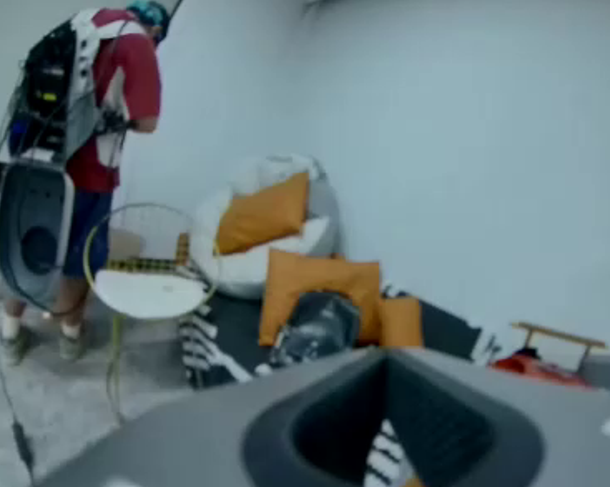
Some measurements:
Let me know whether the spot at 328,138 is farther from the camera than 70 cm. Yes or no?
Yes.

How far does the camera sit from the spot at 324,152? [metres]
Approximately 1.542 m.

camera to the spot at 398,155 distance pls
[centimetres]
I'd estimate 116.0 cm.

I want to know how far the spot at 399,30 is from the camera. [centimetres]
The spot at 399,30 sits about 118.5 cm away.

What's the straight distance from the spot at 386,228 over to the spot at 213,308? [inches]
My estimate is 35.0 in.

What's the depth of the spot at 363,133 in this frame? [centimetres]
The depth is 133.2 cm.

